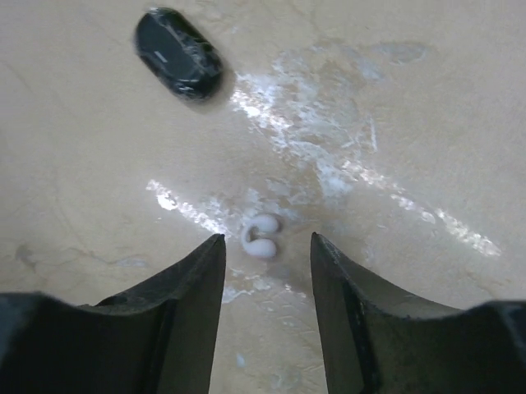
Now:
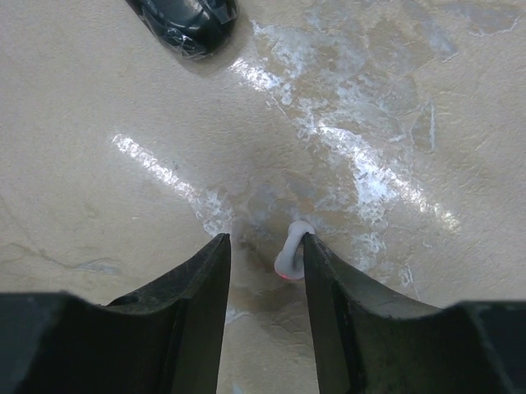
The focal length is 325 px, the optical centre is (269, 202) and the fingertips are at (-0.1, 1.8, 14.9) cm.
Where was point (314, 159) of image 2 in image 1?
[287, 166]
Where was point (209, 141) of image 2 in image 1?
[210, 159]
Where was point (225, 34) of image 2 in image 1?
[214, 83]
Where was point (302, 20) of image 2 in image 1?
[270, 68]
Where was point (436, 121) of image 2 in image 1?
[375, 129]
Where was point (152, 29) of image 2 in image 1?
[165, 85]
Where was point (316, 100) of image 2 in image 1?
[285, 123]
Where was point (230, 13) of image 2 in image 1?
[216, 69]
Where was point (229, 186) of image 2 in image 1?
[226, 192]
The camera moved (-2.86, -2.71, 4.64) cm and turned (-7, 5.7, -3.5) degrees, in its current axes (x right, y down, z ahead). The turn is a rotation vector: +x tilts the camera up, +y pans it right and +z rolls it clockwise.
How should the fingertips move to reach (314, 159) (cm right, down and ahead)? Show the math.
In image 1: (287, 166)
Lens distortion: small
Corrected for the turn = (287, 166) rotated by (7, -5.7, 3.5) degrees = (258, 125)
Shift in x = 258 - 314 = -56 px
Pixels from centre = 258 - 269 = -11 px
Depth = (focal length * move right - pixels from centre * move ahead) / shift = (325 * (-2.86) - (-11) * 4.64) / (-56) = (-929.5 - (-51.04)) / (-56) = -878.46 / (-56) = 15.7 cm
Right of the camera = (x - centre x) * depth / focal length = (314 - 269) * 15.7 / 325 = 2.2 cm
Down from the camera = (y - centre y) * depth / focal length = (159 - 202) * 15.7 / 325 = -2.1 cm
Offset = (right, down, depth) - fingertips = (2.2, -2.1, 15.7) - (-0.1, 1.8, 14.9) = (2.3, -3.9, 0.8) cm
Between the fingers? no
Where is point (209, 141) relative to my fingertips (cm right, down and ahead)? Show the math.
In image 1: (210, 159)
Lens distortion: small
Corrected for the turn = (210, 159) rotated by (7, -5.7, 3.5) degrees = (178, 111)
Shift in x = 178 - 209 = -31 px
Pixels from centre = 178 - 269 = -91 px
Depth = (focal length * move right - pixels from centre * move ahead) / shift = (325 * (-2.86) - (-91) * 4.64) / (-31) = (-929.5 - (-422.24)) / (-31) = -507.26 / (-31) = 16.4 cm
Right of the camera = (x - centre x) * depth / focal length = (209 - 269) * 16.4 / 325 = -3.0 cm
Down from the camera = (y - centre y) * depth / focal length = (141 - 202) * 16.4 / 325 = -3.1 cm
Offset = (right, down, depth) - fingertips = (-3.0, -3.1, 16.4) - (-0.1, 1.8, 14.9) = (-2.9, -4.9, 1.5) cm
Between the fingers? no
